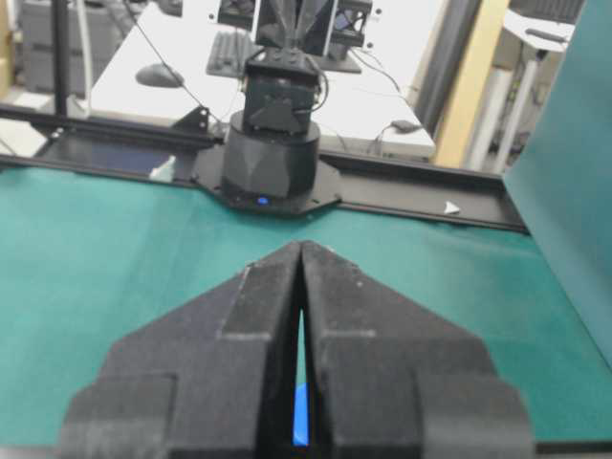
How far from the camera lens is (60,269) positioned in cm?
56.6

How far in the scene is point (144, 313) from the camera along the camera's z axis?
526mm

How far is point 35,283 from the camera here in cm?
54.4

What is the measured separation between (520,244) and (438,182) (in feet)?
0.56

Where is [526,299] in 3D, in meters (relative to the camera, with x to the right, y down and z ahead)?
(0.236, 0.065, 0.655)

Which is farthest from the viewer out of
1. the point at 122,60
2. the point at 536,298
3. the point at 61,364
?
the point at 122,60

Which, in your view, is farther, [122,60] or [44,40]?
[44,40]

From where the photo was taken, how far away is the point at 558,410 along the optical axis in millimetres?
508

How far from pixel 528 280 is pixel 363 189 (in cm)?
24.8

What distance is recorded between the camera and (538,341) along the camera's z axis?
590 mm

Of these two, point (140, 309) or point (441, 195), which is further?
point (441, 195)

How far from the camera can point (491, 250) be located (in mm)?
740

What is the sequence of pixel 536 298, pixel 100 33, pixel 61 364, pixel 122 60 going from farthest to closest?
pixel 100 33
pixel 122 60
pixel 536 298
pixel 61 364

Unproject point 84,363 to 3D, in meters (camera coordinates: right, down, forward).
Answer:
(-0.163, 0.094, 0.466)

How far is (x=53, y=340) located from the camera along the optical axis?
0.48 meters

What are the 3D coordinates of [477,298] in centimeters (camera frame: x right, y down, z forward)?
(18.0, 6.2, 64.0)

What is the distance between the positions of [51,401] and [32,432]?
1.12 inches

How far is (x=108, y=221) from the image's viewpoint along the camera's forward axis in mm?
650

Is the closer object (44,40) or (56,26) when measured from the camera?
(56,26)

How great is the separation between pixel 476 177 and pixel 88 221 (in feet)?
1.76

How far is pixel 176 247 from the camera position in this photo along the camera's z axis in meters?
0.62

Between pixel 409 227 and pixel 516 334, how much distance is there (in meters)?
0.21

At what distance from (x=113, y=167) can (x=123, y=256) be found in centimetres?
21.2
